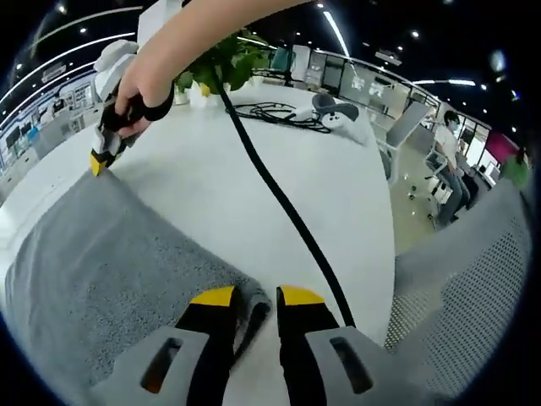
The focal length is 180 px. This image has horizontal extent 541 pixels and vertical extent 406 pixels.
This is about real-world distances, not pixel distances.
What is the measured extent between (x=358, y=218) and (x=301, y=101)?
0.79 metres

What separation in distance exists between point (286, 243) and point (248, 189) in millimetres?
83

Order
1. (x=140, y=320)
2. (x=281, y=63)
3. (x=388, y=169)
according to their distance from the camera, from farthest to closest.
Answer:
(x=281, y=63) → (x=388, y=169) → (x=140, y=320)

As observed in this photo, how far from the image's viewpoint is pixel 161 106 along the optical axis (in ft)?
0.49

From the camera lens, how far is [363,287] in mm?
131

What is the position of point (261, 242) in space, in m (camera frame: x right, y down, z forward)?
(-0.003, 0.032, 0.160)

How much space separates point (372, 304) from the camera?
11.8 centimetres

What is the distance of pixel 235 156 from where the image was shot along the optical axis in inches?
10.65

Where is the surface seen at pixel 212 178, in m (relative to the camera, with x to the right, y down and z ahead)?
(-0.067, -0.035, 0.221)

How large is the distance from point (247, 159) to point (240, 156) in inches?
0.48

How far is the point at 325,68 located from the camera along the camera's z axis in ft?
13.88

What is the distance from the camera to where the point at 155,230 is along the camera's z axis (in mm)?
152

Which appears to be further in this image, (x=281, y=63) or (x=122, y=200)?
(x=281, y=63)

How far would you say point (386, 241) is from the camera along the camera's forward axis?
172mm

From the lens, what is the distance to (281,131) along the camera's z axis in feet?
1.24

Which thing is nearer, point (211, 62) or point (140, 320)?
point (140, 320)

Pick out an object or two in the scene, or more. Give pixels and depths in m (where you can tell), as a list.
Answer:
- black cable (282, 201)
- grey towel (101, 270)
- potted plant (223, 63): 0.368 m
- white table (211, 170): 0.236 m
- mesh chair (474, 296)

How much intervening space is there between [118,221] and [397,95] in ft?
20.34
